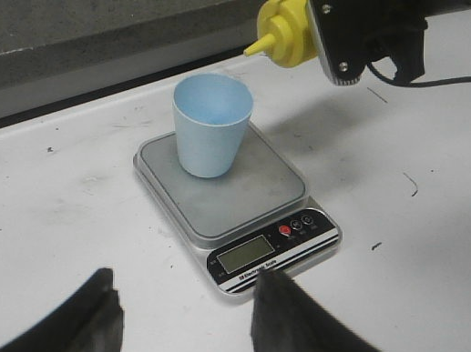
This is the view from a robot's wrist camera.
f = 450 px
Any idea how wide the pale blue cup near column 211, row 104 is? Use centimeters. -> 6.4 centimeters
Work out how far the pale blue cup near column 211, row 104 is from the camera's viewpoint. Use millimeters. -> 441 millimeters
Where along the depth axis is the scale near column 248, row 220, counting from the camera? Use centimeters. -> 42.7 centimeters
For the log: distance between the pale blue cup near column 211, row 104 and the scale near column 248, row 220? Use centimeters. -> 12.0 centimeters
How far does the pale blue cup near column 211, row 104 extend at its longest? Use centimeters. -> 9.9 centimeters
